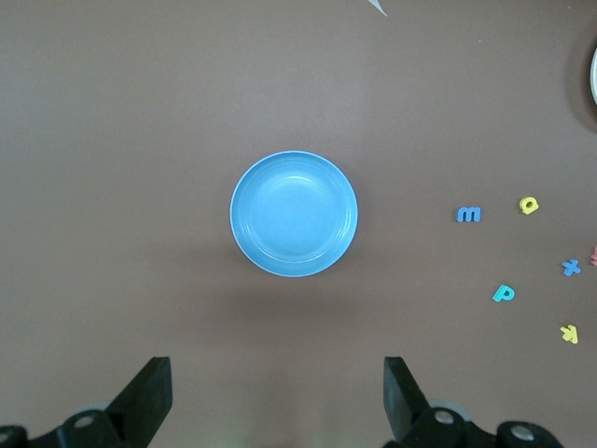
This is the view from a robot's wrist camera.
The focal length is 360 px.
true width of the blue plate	0.20 m
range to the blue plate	0.57 m
